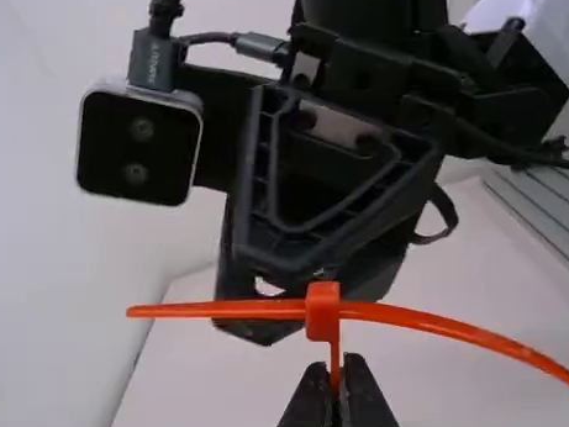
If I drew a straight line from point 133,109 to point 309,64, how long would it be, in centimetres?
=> ~6.5 centimetres
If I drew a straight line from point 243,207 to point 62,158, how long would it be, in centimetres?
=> ~83.6 centimetres
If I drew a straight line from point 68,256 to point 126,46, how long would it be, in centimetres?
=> ~38.3 centimetres
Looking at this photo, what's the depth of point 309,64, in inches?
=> Its depth is about 7.0 inches.
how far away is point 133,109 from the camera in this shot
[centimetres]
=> Roughly 17.8 centimetres.
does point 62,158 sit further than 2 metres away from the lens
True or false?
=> False
